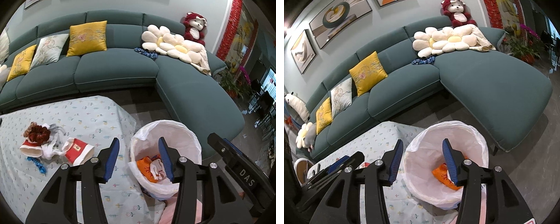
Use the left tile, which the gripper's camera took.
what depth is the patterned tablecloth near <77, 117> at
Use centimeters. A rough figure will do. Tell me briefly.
Close to 36 centimetres.
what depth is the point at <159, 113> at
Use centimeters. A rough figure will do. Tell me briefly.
Close to 105 centimetres.
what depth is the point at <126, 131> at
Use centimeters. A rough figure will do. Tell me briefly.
Close to 49 centimetres.
